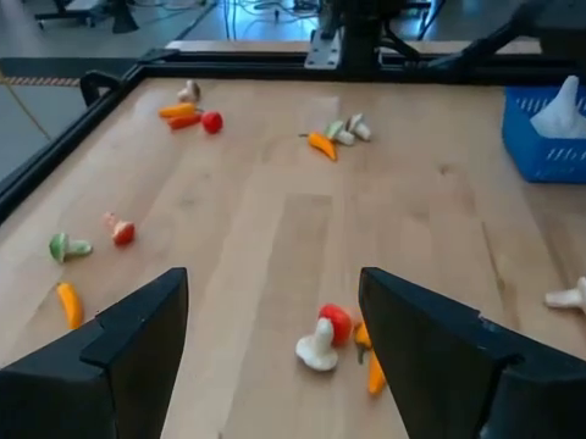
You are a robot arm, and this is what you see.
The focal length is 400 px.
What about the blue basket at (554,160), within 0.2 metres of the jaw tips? Nope
